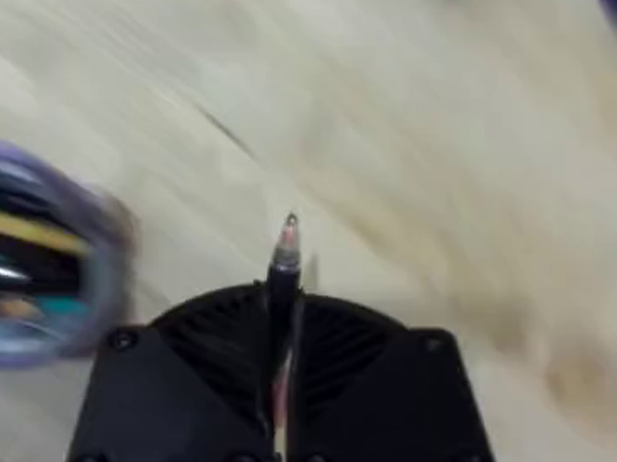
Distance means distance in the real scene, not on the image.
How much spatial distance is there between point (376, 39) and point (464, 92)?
58 millimetres

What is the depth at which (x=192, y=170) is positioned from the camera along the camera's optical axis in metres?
0.338

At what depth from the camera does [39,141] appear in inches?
12.99

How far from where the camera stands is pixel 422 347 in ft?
0.539

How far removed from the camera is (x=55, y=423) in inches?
12.53

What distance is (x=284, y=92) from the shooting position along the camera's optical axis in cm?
34.7

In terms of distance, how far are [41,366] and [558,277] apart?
0.286 metres

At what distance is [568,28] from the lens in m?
0.368

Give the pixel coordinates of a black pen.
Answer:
[283, 264]

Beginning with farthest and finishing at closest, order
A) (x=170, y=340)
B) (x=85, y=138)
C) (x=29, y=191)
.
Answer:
(x=85, y=138)
(x=29, y=191)
(x=170, y=340)

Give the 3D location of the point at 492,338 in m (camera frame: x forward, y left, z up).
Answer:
(0.348, -0.101, -0.060)

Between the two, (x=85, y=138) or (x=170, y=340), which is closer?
(x=170, y=340)

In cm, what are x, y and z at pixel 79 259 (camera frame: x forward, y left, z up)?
(30.7, 11.6, -1.4)

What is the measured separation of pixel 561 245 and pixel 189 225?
0.208 meters

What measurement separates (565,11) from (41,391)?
0.360 m

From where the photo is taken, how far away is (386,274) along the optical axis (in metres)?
0.345

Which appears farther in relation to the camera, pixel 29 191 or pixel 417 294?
pixel 417 294

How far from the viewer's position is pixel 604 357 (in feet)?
1.162
